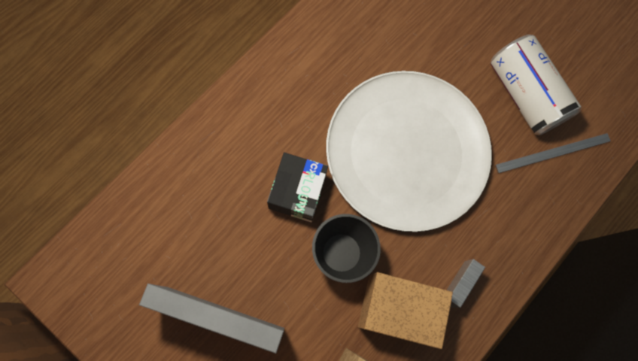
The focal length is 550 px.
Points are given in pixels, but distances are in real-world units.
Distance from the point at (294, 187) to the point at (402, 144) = 169 mm
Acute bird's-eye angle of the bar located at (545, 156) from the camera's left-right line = 16°
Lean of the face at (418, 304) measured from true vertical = 90°
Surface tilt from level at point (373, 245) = 80°
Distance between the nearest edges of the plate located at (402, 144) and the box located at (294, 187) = 4 mm
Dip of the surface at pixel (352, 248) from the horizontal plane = 0°
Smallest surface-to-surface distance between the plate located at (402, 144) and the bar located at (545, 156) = 18 mm
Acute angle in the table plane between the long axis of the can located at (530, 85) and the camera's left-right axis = 62°
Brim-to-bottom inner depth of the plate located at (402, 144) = 17 mm
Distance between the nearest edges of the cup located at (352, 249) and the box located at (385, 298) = 5 mm
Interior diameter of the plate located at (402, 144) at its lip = 216 mm
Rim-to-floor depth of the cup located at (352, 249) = 61 mm
